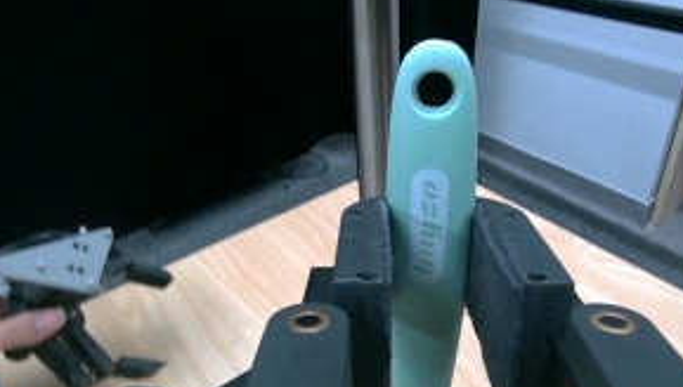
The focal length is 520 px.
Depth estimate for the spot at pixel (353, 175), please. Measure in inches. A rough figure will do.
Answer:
76
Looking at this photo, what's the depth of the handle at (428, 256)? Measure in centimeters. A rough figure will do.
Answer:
10
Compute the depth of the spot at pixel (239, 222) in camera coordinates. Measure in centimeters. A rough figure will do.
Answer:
173
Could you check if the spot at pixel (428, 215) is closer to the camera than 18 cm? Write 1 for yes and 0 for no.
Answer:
1
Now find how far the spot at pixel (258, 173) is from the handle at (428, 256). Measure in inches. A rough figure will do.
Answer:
69
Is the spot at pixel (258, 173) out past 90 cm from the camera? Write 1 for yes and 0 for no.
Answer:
1
